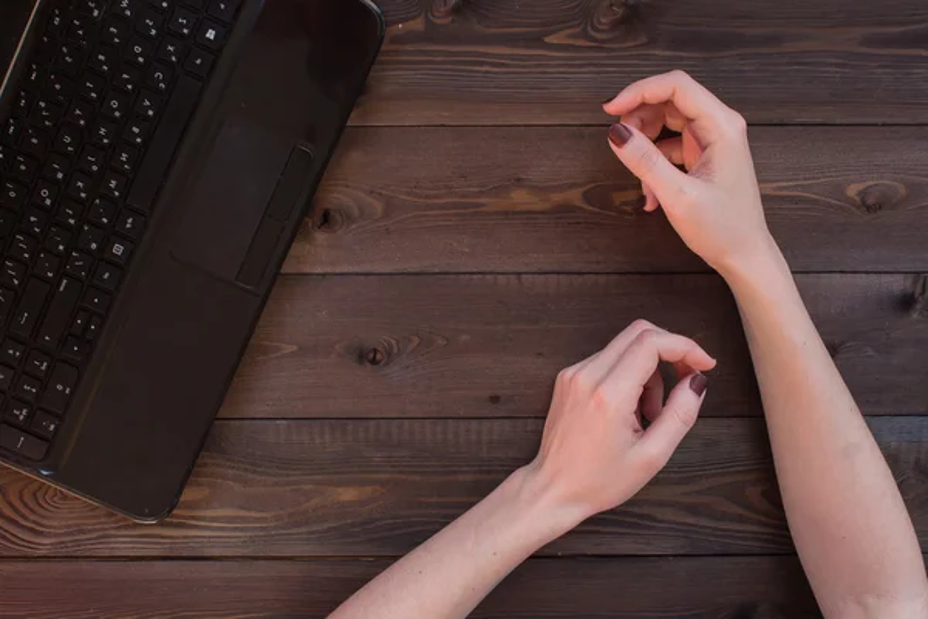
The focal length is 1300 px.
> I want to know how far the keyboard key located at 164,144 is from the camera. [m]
Around 0.862 m
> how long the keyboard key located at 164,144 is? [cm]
Around 9.4 cm
